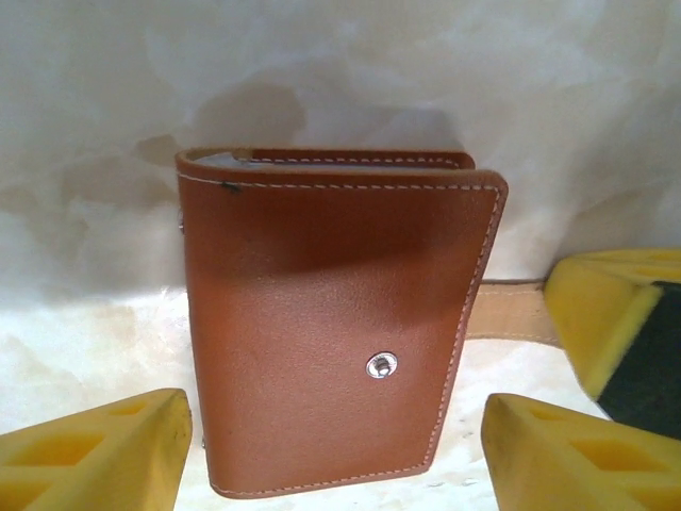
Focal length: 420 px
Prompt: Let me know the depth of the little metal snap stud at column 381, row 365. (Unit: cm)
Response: 11.2 centimetres

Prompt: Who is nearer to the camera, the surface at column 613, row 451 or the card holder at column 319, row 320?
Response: the surface at column 613, row 451

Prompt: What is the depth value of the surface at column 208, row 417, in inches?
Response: 4.6 inches

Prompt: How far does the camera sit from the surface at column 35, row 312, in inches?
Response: 4.3 inches

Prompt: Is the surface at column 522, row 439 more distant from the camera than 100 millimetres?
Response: nope

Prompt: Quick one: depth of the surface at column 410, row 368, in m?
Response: 0.115 metres

